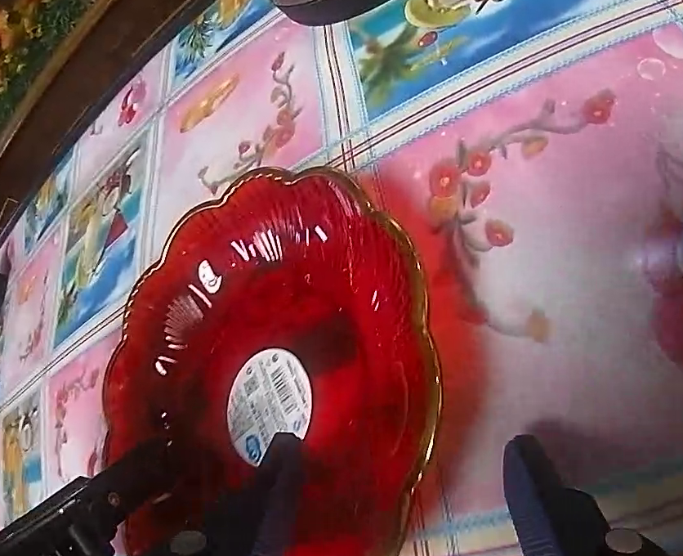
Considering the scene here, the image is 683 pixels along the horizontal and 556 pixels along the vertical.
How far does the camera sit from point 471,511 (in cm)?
12.2

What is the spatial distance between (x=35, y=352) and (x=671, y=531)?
432mm

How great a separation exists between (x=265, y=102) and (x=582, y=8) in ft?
0.528

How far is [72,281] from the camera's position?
34.3 centimetres

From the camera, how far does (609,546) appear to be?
6.5 cm

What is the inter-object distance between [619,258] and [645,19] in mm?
94

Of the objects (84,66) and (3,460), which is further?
(84,66)

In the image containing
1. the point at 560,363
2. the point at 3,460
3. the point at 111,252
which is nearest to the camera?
the point at 560,363

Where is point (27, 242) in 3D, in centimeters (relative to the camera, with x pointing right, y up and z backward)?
(-35.0, 4.5, -47.8)

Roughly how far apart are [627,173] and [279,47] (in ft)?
0.687

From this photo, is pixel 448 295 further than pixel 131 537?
No

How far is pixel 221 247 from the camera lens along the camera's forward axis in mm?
187

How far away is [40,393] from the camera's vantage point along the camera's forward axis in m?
0.330

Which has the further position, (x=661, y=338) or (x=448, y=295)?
(x=448, y=295)

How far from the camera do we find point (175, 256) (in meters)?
0.199

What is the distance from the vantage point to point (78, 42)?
0.964 meters

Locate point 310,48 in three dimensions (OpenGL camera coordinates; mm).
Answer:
(-18, 120, -244)

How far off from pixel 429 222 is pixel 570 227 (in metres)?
0.047

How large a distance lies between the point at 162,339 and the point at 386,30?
170 millimetres

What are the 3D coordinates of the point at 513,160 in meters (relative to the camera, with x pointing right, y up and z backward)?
(0.054, 0.038, -0.151)

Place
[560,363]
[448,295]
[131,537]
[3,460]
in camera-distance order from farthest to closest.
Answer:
[3,460], [131,537], [448,295], [560,363]

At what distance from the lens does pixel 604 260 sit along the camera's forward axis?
123 millimetres

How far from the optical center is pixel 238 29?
1.025 ft
